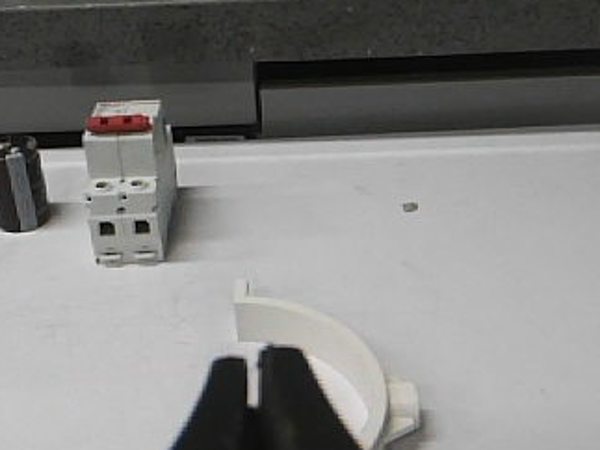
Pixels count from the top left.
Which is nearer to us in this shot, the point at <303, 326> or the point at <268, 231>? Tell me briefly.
the point at <303, 326>
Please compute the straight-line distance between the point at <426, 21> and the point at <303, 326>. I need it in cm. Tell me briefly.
approx 21.7 centimeters
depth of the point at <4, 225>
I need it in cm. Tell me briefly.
Close to 48.9 centimeters.
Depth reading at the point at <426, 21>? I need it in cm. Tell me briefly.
Approximately 52.2 centimeters.
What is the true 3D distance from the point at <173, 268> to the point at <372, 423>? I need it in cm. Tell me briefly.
About 15.5 centimeters apart.
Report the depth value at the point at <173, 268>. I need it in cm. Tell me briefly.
About 46.0 centimeters from the camera.
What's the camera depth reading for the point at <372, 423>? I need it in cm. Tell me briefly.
Roughly 34.5 centimeters from the viewpoint.
